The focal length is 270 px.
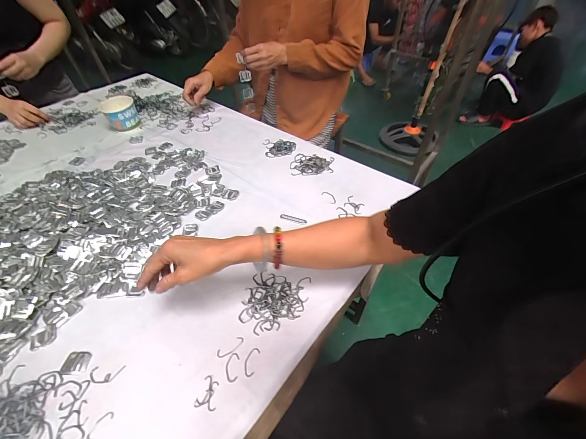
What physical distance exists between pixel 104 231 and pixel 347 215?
49.4 centimetres

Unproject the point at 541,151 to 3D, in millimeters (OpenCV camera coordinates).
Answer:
(172, -47, 187)

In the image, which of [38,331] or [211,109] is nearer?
[38,331]

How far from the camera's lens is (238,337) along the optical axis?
1.356 ft

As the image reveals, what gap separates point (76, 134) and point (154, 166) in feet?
1.205

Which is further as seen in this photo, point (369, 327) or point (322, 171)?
point (369, 327)

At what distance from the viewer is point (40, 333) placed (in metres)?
0.421

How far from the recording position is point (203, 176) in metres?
0.665

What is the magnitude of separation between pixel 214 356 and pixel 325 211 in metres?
0.344

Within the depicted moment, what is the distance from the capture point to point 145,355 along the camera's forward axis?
40.0 cm

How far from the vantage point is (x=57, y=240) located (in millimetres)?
508

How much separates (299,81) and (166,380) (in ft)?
2.754

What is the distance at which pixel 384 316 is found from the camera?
1.184m

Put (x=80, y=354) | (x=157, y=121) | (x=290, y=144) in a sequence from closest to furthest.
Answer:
(x=80, y=354)
(x=290, y=144)
(x=157, y=121)

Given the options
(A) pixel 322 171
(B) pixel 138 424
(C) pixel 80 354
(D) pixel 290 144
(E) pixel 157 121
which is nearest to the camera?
(B) pixel 138 424

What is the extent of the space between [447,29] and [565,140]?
2.043 m

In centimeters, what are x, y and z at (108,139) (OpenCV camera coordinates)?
(-55.8, -24.3, 82.0)

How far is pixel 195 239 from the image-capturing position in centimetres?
36.3

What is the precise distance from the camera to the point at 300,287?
18.30 inches

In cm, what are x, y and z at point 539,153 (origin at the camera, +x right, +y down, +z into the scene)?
(17.1, -4.6, 18.8)

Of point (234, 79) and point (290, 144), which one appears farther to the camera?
point (234, 79)

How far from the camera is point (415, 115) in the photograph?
79.81 inches

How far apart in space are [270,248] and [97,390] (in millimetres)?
307
